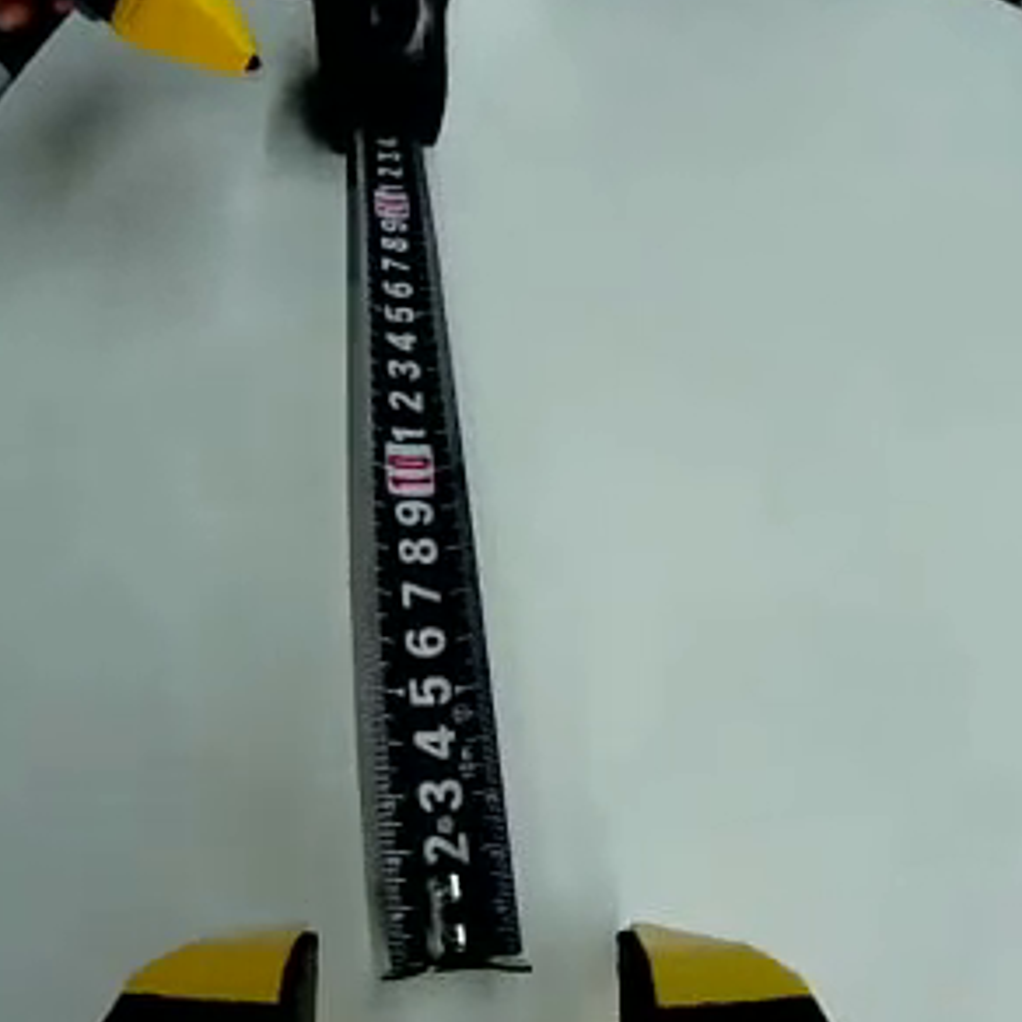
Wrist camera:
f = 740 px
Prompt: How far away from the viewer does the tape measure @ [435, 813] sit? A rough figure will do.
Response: Depth: 5 inches.

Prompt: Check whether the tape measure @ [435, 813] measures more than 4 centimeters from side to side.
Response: Nope.

